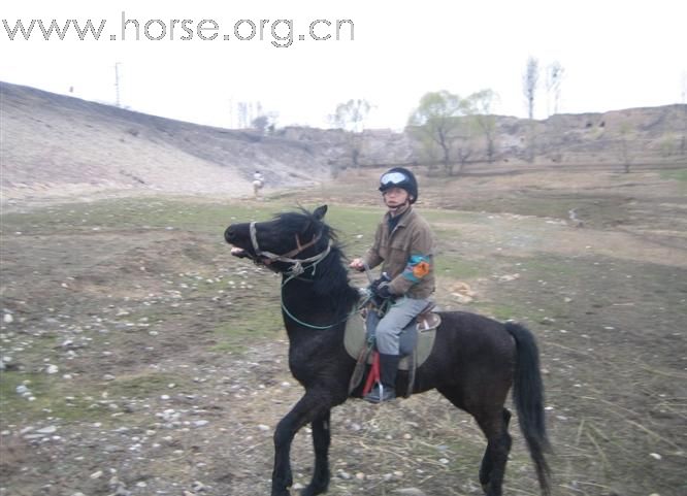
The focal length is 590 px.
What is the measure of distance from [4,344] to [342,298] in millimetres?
4954

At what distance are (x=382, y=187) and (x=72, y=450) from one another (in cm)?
350

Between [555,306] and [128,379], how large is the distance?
282 inches

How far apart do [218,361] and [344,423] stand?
2.14 meters

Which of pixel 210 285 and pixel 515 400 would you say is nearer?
pixel 515 400

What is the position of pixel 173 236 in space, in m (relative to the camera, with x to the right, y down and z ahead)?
(-3.65, -0.24, 12.59)

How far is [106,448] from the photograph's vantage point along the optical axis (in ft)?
16.8

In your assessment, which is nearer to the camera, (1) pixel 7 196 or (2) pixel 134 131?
(1) pixel 7 196

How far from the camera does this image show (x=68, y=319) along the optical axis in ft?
26.8

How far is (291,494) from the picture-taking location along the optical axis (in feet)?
15.4

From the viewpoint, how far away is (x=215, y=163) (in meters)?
46.2

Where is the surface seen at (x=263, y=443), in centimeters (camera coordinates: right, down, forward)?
(-73, 179, 536)

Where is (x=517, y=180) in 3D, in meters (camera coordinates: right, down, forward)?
(12.07, -4.66, 40.72)

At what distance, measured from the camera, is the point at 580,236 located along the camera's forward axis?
18250 millimetres

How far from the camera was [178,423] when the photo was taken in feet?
18.6

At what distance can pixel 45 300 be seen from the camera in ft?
28.1

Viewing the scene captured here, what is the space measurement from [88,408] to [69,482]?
4.27ft

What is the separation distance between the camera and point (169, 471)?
15.9 ft

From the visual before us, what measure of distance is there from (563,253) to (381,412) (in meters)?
10.9

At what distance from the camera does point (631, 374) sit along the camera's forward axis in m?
7.21

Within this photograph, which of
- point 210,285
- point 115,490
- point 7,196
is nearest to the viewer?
point 115,490

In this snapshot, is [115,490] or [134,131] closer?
[115,490]

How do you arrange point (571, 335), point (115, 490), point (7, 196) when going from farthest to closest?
point (7, 196) > point (571, 335) > point (115, 490)
